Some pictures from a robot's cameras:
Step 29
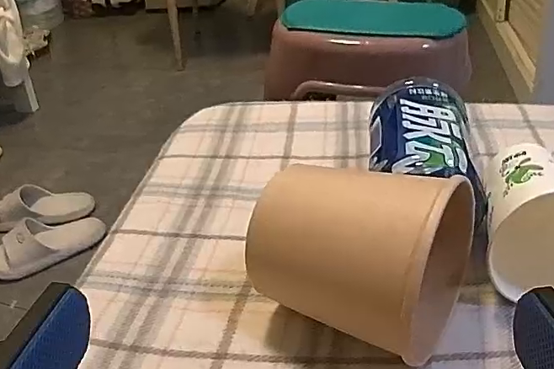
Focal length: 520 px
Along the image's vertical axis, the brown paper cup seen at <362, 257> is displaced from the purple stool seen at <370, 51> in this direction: down.
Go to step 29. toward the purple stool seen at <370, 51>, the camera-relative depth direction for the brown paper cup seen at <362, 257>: farther
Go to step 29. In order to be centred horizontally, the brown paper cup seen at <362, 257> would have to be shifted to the left.
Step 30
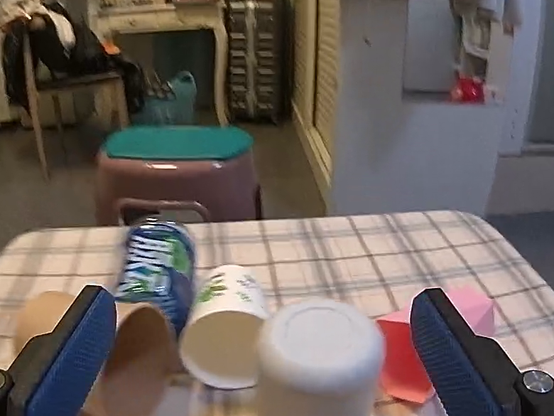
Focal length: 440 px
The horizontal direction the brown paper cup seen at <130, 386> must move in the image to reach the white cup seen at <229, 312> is right.
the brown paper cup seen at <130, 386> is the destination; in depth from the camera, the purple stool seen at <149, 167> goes closer
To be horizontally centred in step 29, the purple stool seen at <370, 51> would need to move left.
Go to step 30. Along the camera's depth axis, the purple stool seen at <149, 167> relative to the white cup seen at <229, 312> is farther.
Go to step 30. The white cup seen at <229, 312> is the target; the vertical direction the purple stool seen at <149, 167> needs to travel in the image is down.
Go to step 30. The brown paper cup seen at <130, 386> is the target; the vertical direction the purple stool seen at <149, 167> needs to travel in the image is down.
